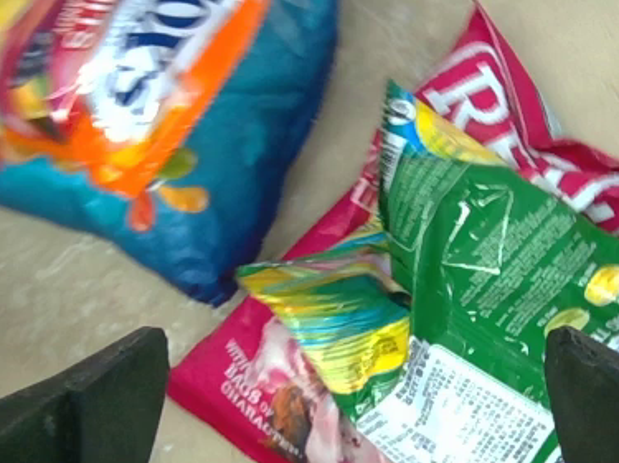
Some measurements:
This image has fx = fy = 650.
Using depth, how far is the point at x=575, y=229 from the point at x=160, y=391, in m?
It comes to 0.159 m.
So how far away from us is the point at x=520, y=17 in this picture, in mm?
Depth: 334 mm.
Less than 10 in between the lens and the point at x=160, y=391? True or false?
true
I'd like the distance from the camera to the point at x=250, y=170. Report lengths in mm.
289 mm or so.
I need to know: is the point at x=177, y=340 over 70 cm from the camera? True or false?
false
